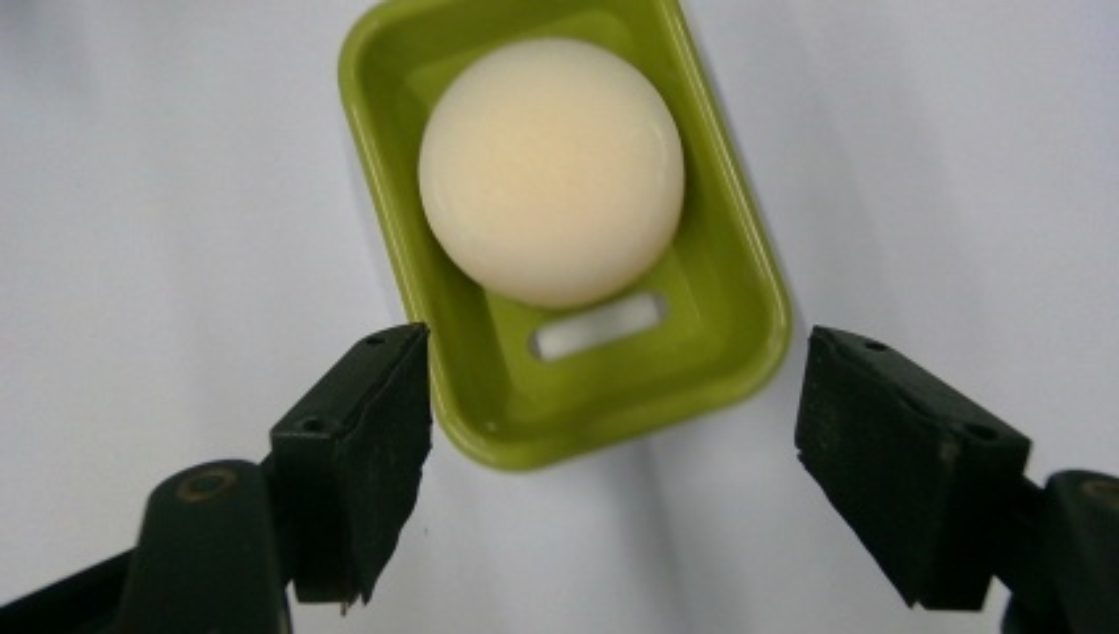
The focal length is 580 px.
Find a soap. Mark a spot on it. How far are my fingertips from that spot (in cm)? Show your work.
Where the fingertips would meet: pixel (603, 350), depth ≈ 11.2 cm
Soap: pixel (552, 167), depth ≈ 13.4 cm
Forward = object depth - fingertip depth = 13.4 - 11.2 = 2.2 cm
Right of the fingertips ≈ -1.0 cm
Down from the fingertips ≈ -4.1 cm
Total distance = √(forward² + right² + down²) = √(2.2² + (-1.0)² + (-4.1)²) = 4.8 cm
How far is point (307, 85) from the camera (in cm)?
19.1
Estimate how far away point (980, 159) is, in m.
0.178
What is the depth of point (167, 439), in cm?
18.2
